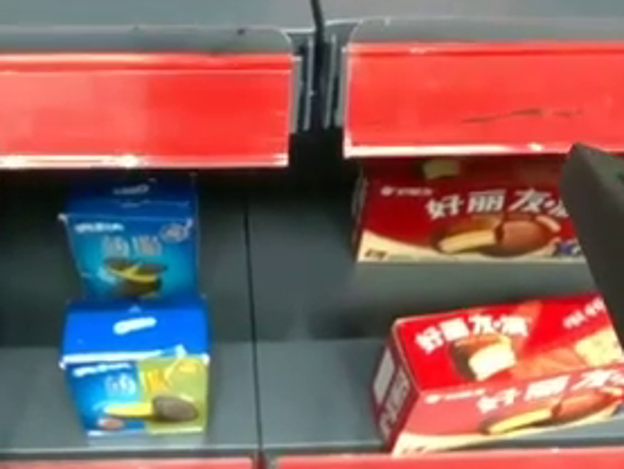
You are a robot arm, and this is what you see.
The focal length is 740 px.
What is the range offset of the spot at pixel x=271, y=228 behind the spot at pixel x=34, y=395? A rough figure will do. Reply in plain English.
Behind the spot at pixel x=34, y=395, at a greater camera distance, sits the spot at pixel x=271, y=228, by 132 mm.
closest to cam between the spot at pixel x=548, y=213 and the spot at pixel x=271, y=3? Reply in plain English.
Looking at the spot at pixel x=548, y=213 and the spot at pixel x=271, y=3, the camera sits closer to the spot at pixel x=271, y=3.
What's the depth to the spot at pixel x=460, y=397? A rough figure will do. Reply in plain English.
The distance between the lens and the spot at pixel x=460, y=397 is 531 mm.
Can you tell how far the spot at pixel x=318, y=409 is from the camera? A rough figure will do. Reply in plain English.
The spot at pixel x=318, y=409 lies at roughly 615 mm from the camera.
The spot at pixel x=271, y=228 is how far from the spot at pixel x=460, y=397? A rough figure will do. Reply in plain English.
The segment joining the spot at pixel x=460, y=397 and the spot at pixel x=271, y=228 has a length of 255 mm.
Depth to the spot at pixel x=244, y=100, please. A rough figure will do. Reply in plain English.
Judging by eye, the spot at pixel x=244, y=100 is 260 mm from the camera.
